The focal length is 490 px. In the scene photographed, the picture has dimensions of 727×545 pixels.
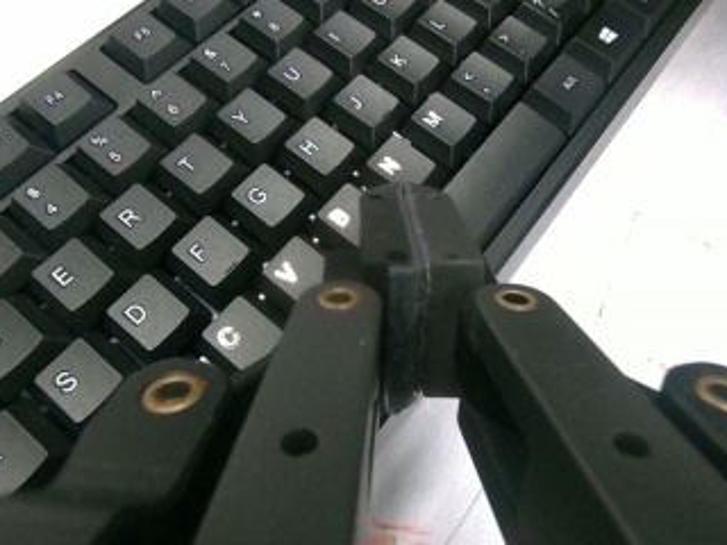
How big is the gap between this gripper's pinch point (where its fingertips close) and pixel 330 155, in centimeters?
3.2

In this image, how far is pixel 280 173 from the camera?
126mm

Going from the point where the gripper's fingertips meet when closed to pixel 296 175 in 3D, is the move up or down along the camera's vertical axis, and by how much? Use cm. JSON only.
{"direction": "up", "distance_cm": 2.0}

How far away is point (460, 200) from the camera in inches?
4.84

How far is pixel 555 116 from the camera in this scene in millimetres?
136

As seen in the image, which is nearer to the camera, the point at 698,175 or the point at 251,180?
the point at 251,180

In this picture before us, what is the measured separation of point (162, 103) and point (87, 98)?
1.9cm

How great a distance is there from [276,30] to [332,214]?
59 millimetres

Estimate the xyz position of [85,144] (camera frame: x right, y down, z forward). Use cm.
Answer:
(-6.8, -3.1, 12.0)

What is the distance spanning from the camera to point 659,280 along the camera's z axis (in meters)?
0.137

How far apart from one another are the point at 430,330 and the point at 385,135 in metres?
0.068

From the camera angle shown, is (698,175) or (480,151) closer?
(480,151)

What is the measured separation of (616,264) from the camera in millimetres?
139

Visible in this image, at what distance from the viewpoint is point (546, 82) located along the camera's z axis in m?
0.137

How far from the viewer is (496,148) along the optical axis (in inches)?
5.07

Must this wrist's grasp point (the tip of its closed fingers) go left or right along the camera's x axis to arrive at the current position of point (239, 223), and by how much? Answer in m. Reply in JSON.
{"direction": "left", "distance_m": 0.035}

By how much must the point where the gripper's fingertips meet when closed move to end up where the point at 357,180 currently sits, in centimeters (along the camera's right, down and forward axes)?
(-0.7, -1.8, 1.6)

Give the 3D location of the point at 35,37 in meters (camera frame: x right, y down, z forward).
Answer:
(-0.107, -0.077, 0.160)

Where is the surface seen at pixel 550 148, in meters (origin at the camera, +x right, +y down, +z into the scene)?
(0.050, -0.033, 0.131)

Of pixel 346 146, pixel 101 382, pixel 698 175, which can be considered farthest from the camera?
pixel 698 175

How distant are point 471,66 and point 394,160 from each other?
0.038 m

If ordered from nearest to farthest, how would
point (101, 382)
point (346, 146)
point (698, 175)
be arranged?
1. point (101, 382)
2. point (346, 146)
3. point (698, 175)

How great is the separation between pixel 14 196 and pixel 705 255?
0.599 ft

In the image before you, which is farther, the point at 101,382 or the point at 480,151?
the point at 480,151

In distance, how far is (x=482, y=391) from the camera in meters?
0.073

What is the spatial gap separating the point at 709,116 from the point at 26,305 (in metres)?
0.203

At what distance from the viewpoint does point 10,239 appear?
111 millimetres
